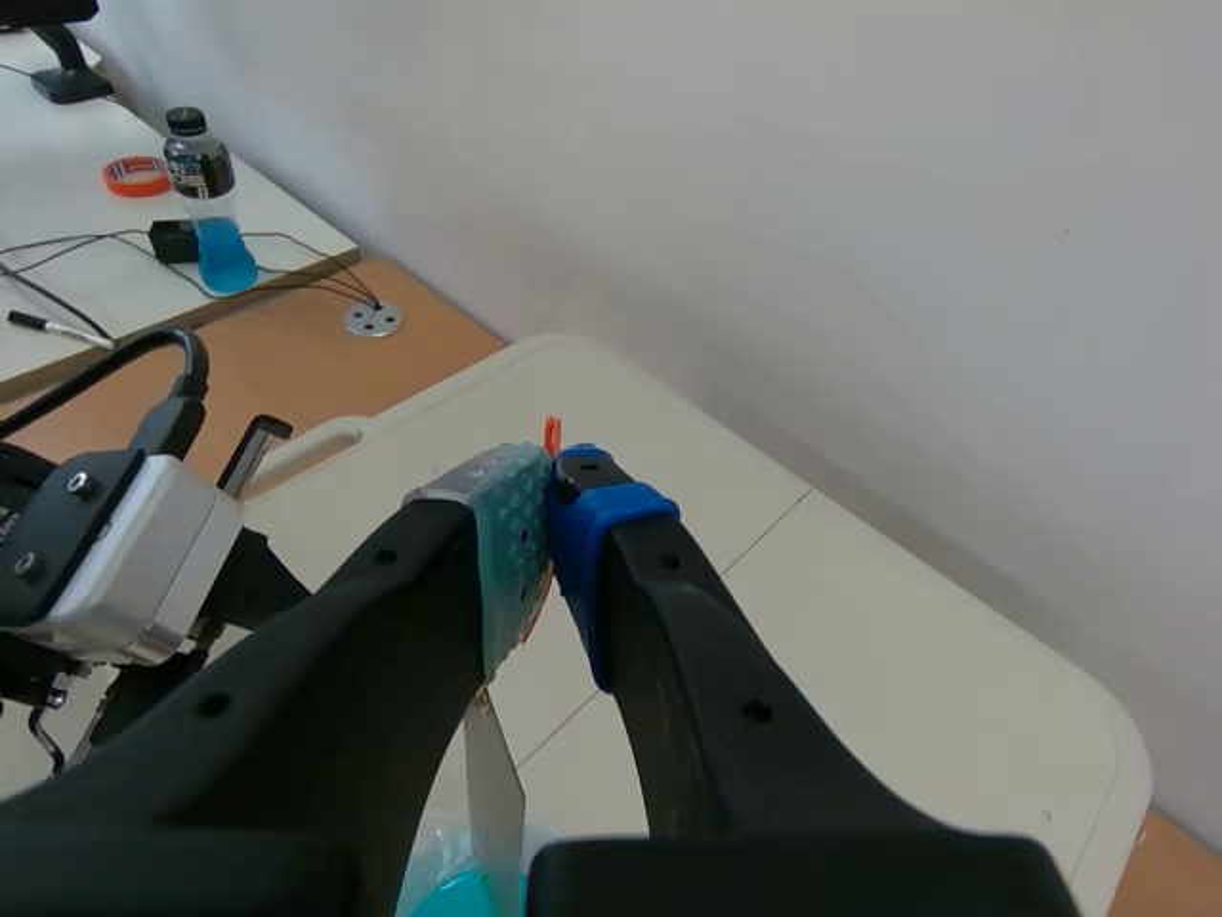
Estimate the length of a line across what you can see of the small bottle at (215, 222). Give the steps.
True size ≈ 22.5 cm
Endpoints: (184, 107), (234, 292)
Size in pixels = √((234 - 184)² + (292 - 107)²) = 192 px
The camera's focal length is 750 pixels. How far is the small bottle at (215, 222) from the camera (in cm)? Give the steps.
Distance from the camera = focal length × true size / size in pixels = 750 × 22.5 / 192 = 87.9 cm
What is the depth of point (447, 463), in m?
0.545
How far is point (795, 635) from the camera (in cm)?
48.3
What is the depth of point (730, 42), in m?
0.587
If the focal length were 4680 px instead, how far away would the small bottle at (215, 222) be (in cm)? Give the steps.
Distance from the camera = focal length × true size / size in pixels = 4680 × 22.5 / 192 = 548.4 cm
